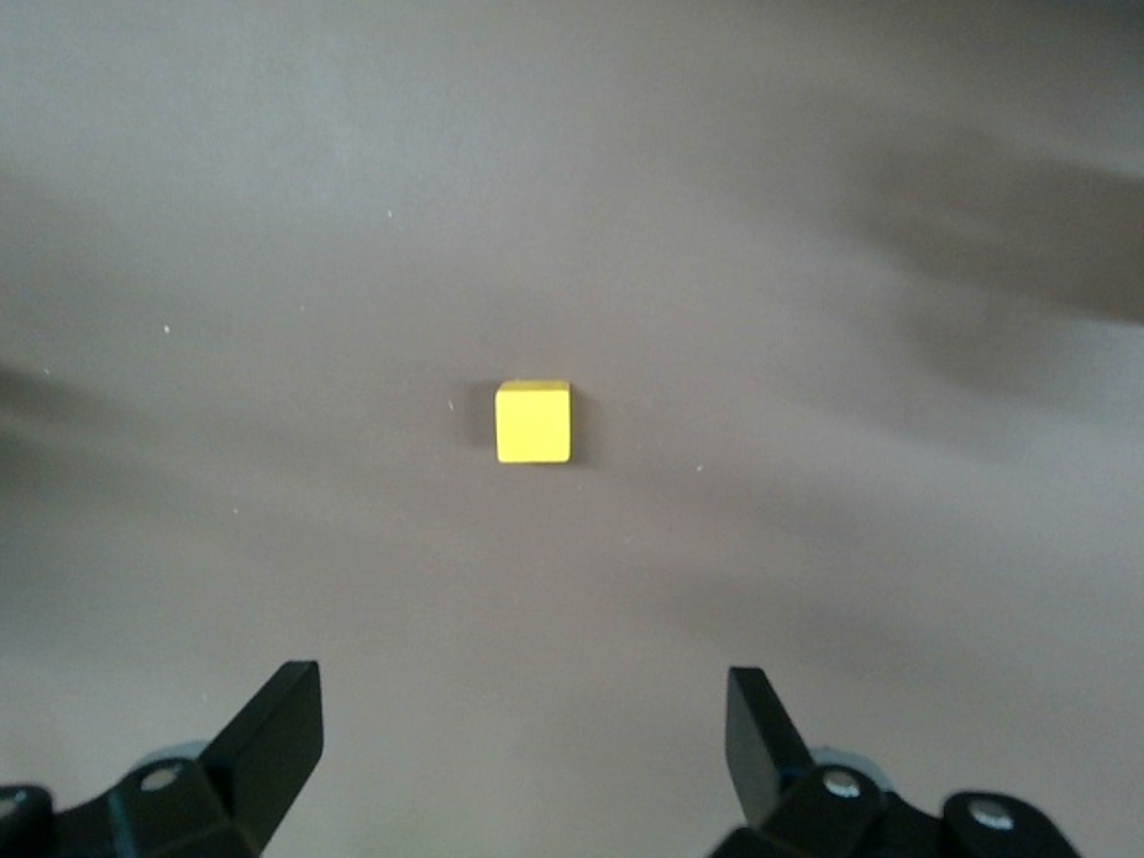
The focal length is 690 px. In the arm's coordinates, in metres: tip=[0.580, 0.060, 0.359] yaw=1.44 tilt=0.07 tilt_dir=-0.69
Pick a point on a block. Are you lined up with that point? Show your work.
Block: pixel (533, 426)
Spot straight below the gripper: (573, 437)
Error right in the image ~ -0.027 m
Error up in the image ~ 0.009 m
Image right, in the arm's axes = (cos(yaw), sin(yaw)) = (cos(1.44), sin(1.44)) = (0.130, 0.991)
Image up, in the arm's axes = (-sin(yaw), cos(yaw)) = (-0.991, 0.130)
Move = error right * image right + error up * image up = -0.027 * (0.130, 0.991) + 0.009 * (-0.991, 0.130) = (-0.012, -0.026) m
Goal = tip + move = (0.580, 0.060) + (-0.012, -0.026) = (0.568, 0.034) m
Distance to move = sqrt((-0.012)**2 + (-0.026)**2) = 0.029 m
Lined up (within 0.02 m)? 0.029 >= 0.02, so no
